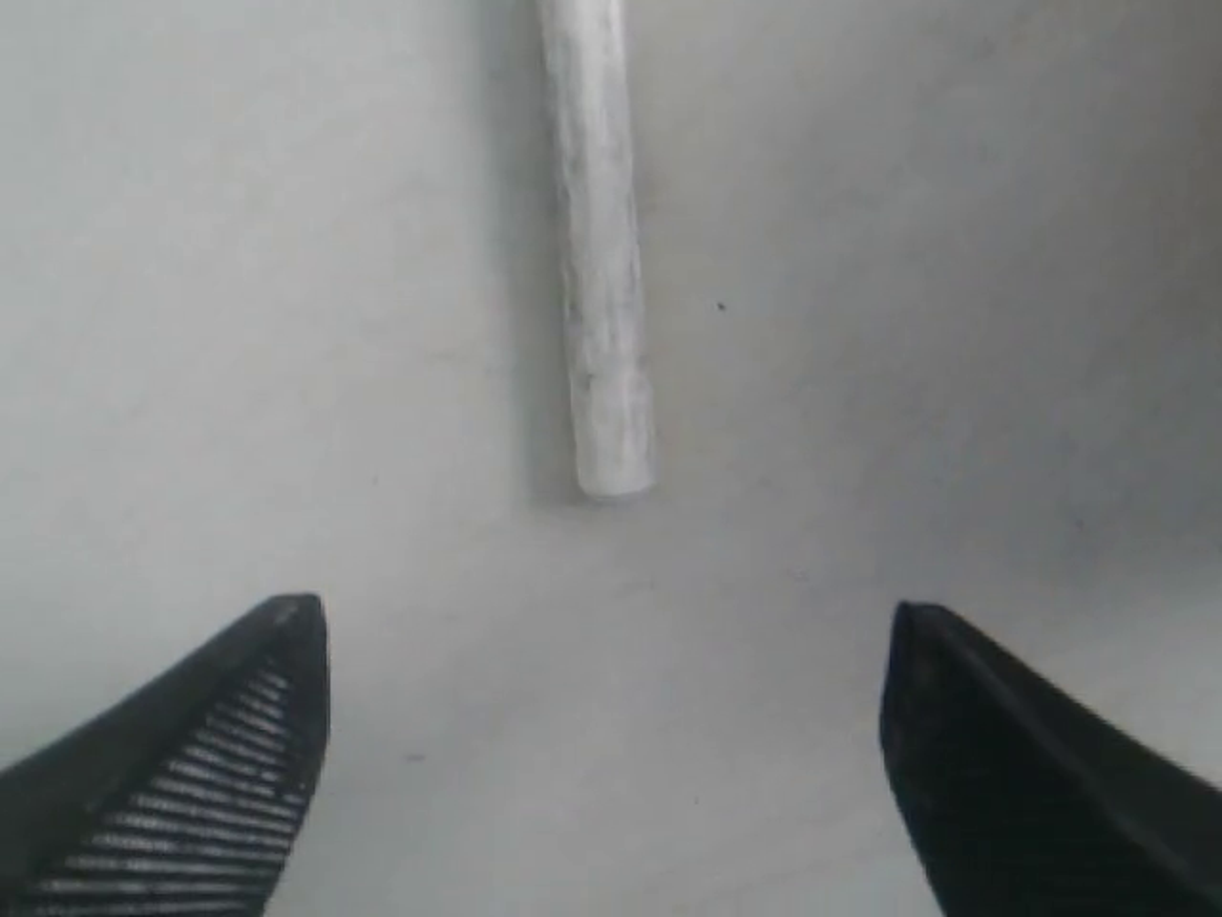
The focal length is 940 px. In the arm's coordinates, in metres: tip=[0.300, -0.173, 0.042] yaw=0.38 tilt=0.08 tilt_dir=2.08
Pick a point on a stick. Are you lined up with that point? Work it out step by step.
Stick: at (625, 430)
Spot straight below the gripper: (619, 505)
Error right in the picture ≈ 0.001 m
Error up in the picture ≈ 0.016 m
Picture right, in the arm's axes = (cos(yaw), sin(yaw)) = (cos(0.38), sin(0.38)) = (0.929, 0.371)
Picture up, in the arm's axes = (-sin(yaw), cos(yaw)) = (-0.371, 0.929)
Move = error right × picture right + error up × picture up = 0.001 × (0.929, 0.371) + 0.016 × (-0.371, 0.929) = (-0.005, 0.015) m
New position = tip + move = (0.300, -0.173) + (-0.005, 0.015) = (0.295, -0.158) m
Length of the move = √((-0.005)² + 0.015²) = 0.016 m
Lined up (within 0.02 m)? 0.016 < 0.02, so yes
